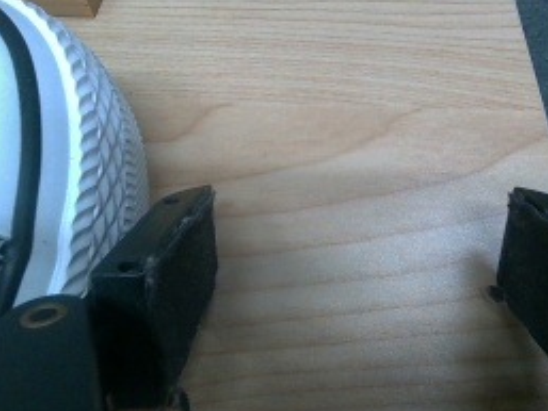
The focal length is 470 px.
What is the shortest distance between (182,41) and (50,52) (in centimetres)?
6.6

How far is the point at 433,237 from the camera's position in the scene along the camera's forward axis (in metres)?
0.112

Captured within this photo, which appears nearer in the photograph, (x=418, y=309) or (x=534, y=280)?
(x=534, y=280)

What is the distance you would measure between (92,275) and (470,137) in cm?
10.3

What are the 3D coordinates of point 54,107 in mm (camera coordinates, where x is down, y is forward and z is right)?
(-17, 85, -39)

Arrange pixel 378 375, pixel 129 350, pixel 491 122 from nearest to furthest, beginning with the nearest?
pixel 129 350, pixel 378 375, pixel 491 122

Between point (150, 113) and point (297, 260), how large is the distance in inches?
2.44

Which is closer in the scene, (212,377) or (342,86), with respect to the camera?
(212,377)

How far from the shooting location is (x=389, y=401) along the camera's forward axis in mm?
96

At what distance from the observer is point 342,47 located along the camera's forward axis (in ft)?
0.470

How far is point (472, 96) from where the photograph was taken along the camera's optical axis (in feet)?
0.429

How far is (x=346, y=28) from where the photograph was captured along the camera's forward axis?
0.147 m

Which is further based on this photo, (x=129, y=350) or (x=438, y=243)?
(x=438, y=243)

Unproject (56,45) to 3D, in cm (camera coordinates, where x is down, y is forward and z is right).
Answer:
(-3.0, 9.0, -4.1)

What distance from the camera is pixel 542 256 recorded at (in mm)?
76

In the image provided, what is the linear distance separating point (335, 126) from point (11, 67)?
0.254ft

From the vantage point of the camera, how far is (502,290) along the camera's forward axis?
10.3cm

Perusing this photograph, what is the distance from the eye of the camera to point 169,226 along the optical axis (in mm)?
77

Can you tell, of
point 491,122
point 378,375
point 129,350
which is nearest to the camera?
point 129,350

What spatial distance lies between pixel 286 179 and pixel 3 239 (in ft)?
0.215

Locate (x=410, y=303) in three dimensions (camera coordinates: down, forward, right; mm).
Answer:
(23, 105, 32)

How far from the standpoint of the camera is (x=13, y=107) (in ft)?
0.274
